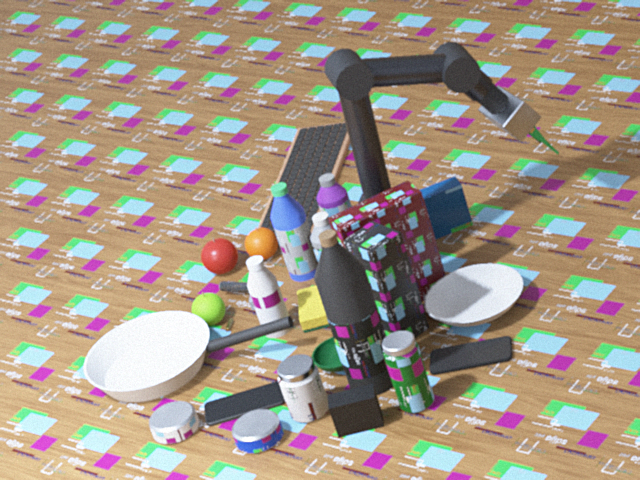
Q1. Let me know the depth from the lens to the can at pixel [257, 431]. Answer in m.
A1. 3.7 m.

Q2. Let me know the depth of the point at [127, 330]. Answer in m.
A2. 4.1 m.

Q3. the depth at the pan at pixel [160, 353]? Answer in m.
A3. 4.1 m.

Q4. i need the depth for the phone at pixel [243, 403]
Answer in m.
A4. 3.9 m.

